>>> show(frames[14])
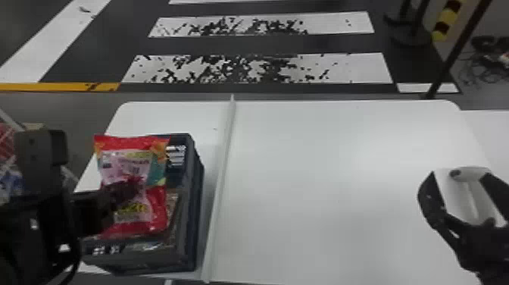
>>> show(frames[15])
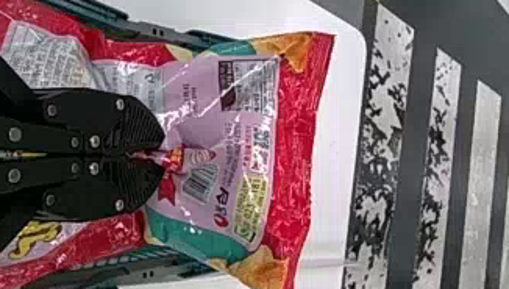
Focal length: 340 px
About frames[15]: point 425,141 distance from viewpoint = 2.27 meters
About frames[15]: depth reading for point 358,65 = 0.66 meters
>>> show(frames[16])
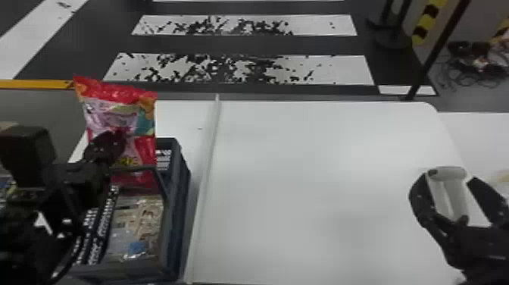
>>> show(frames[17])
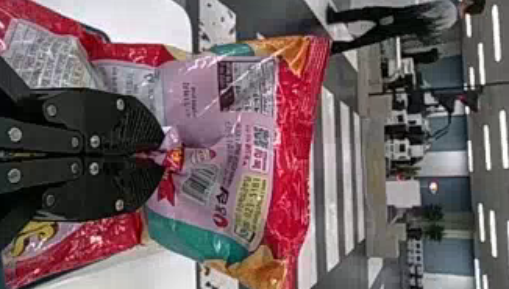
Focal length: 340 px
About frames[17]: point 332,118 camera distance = 4.48 meters
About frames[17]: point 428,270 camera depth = 13.11 meters
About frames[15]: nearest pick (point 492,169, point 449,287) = point 449,287
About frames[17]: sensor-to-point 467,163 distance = 13.09 meters
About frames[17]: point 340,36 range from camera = 5.23 meters
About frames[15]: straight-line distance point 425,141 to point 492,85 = 1.32 meters
